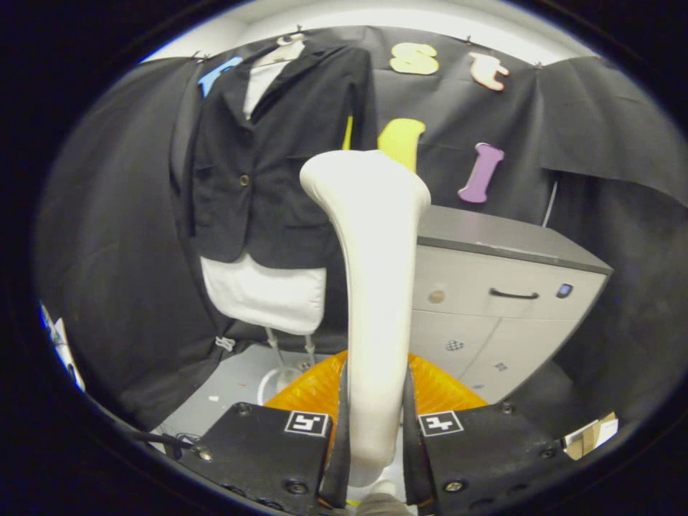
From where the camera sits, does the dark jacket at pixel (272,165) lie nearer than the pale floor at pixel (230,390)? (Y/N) Y
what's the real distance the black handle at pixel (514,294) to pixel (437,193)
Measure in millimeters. Roughly 595 millimeters.
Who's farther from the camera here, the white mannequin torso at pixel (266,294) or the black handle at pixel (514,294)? The white mannequin torso is further.
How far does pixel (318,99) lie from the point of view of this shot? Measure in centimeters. Roughly 35.3 centimeters.
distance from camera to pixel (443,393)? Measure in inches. Looks like 3.2 inches.
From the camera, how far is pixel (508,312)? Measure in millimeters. Somewhere near 385 millimeters.
